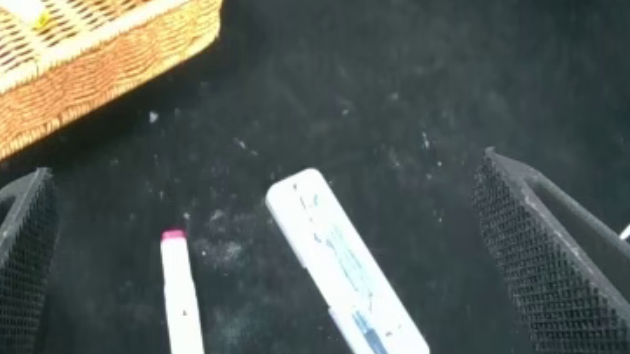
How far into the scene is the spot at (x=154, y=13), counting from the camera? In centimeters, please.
~29 cm
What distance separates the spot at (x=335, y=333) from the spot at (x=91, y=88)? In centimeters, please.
~20 cm
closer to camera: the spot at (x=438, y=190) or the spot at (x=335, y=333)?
The spot at (x=335, y=333)
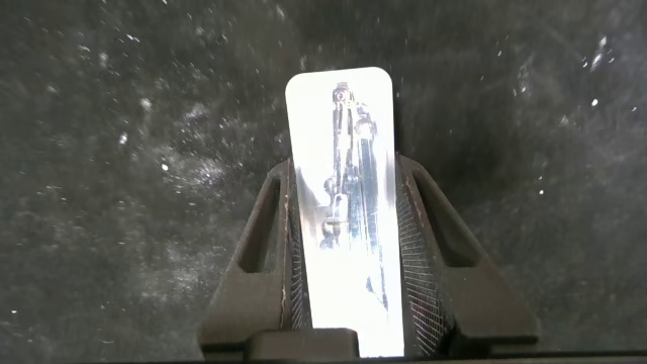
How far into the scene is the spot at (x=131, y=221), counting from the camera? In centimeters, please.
~13 cm
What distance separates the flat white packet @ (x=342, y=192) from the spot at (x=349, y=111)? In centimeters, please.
~3 cm
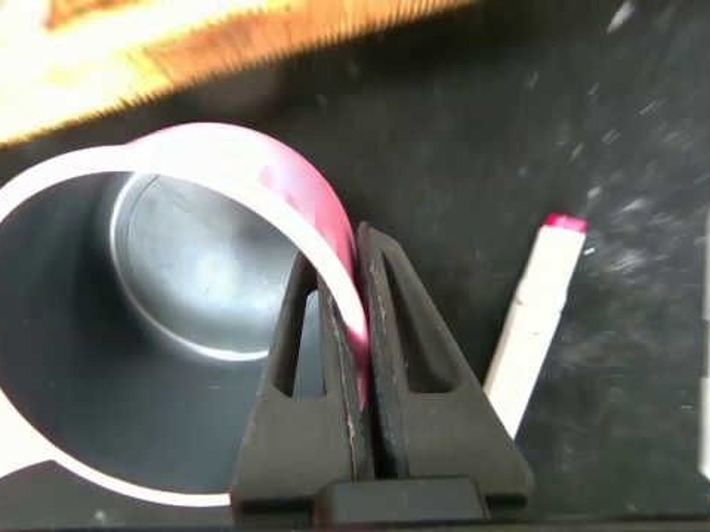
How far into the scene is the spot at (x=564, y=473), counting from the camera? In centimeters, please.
~23 cm
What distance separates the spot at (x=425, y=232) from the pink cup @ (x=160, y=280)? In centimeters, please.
~12 cm
